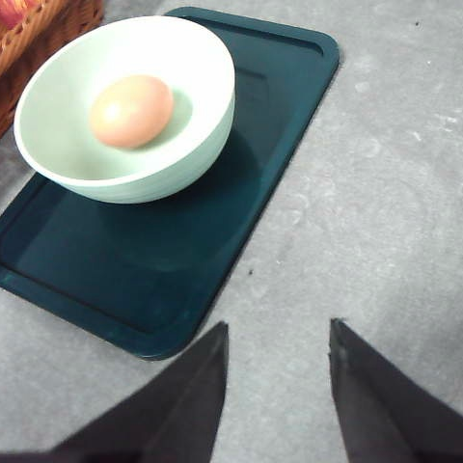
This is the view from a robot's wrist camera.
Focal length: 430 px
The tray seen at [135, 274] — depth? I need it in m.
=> approx. 0.27 meters
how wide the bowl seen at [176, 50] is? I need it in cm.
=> approx. 13 centimeters
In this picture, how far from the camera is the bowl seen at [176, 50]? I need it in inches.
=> approx. 12 inches
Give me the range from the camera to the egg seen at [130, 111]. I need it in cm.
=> approx. 28 centimeters
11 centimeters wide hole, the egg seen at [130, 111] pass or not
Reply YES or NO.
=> YES
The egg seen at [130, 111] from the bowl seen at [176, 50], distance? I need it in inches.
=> approx. 2 inches
